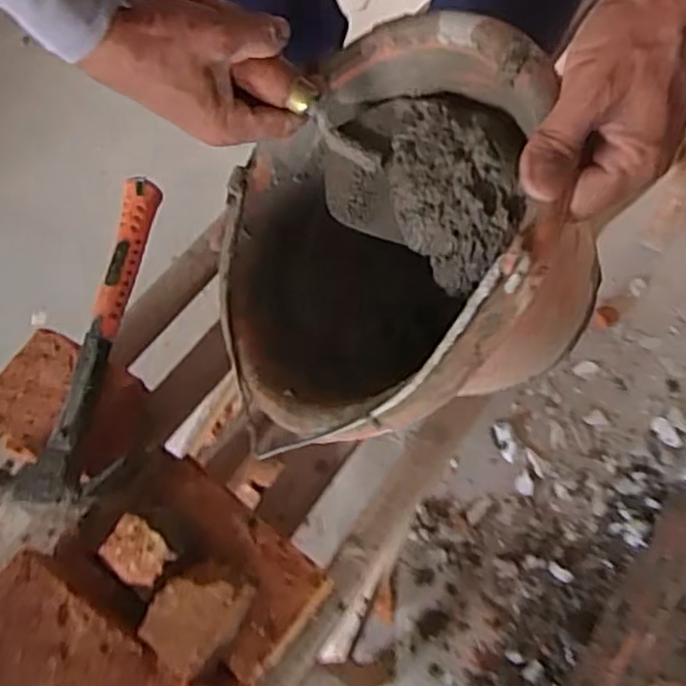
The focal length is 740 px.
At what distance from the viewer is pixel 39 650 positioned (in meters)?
0.533

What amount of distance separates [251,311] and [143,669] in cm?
25.6

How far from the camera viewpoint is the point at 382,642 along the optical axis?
4.590ft

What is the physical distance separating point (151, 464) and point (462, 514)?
0.957m

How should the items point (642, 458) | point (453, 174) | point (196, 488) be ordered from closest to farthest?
1. point (453, 174)
2. point (196, 488)
3. point (642, 458)

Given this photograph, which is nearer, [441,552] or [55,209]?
[441,552]

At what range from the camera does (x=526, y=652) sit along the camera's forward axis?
138.1 cm

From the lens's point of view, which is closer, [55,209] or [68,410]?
[68,410]

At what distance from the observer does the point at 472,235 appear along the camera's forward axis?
1.360 feet

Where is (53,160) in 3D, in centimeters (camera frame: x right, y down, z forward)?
(-70.3, -44.9, 181.6)

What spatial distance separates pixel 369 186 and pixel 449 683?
3.823ft

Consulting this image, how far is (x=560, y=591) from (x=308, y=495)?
2.917 ft

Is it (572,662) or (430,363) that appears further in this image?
(572,662)

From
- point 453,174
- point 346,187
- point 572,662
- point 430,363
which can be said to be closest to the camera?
point 430,363

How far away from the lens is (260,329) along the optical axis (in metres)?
0.483

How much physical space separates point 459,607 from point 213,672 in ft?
3.142

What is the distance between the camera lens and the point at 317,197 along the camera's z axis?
53.0cm

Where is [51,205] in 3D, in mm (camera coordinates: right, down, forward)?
(-693, -330, 1784)

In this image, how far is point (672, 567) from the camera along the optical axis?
1201mm

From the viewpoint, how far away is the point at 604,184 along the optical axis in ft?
1.073

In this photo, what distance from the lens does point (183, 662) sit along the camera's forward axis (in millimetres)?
524

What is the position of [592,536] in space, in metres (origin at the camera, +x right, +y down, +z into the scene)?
(0.492, 0.379, 1.446)

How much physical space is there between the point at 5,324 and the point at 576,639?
1.355 meters
